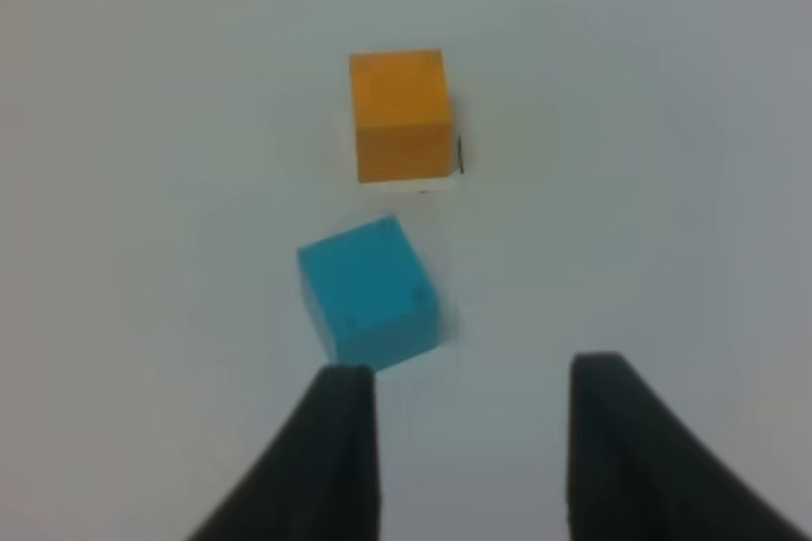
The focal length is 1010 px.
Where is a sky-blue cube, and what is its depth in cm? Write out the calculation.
Pixel: (368, 288)
Opposite edges: (345, 233), (397, 363)
Size in pixels = sqrt((397 - 345)**2 + (363 - 233)**2) = 140 px
Actual size ~ 5.4 cm
Depth = focal length * actual size / size in pixels = 1010 * 5.4 / 140 = 39.0 cm
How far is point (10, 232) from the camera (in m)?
0.419
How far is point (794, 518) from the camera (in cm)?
35.9
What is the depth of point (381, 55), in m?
0.437
